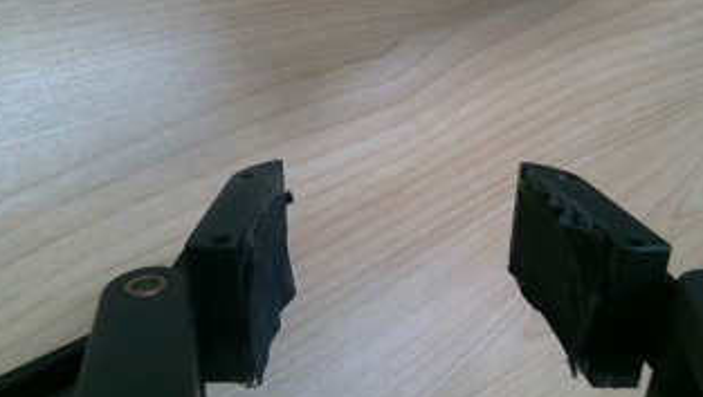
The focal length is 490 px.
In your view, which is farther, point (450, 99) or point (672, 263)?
point (672, 263)

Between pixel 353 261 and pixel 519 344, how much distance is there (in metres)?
0.086

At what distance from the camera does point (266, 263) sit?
8.7cm

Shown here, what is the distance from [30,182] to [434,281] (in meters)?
0.133

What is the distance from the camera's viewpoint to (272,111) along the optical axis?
0.518 feet

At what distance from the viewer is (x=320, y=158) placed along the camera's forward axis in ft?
0.540

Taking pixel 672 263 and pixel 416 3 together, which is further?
pixel 672 263

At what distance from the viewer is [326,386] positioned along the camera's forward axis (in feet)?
0.526

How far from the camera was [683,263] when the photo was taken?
0.264 m

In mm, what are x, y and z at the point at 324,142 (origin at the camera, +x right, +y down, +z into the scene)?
(-9, -19, 166)

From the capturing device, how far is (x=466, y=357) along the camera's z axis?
0.188 metres

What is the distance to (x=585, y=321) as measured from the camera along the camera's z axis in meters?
0.076

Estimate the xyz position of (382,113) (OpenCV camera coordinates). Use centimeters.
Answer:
(1.1, -3.1, 17.8)

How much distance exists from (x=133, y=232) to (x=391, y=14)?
0.119 meters

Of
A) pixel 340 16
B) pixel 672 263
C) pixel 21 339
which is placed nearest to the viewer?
pixel 21 339

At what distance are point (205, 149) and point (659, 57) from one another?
252mm

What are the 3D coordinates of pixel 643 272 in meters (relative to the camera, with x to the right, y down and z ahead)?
(0.043, 0.011, 0.072)

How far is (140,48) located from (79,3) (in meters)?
0.019

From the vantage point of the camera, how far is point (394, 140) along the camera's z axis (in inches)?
7.06

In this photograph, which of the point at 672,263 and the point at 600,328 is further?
the point at 672,263

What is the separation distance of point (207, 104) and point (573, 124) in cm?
16.8

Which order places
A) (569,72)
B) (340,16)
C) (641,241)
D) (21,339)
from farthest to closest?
1. (569,72)
2. (340,16)
3. (21,339)
4. (641,241)

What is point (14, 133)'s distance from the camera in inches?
4.90
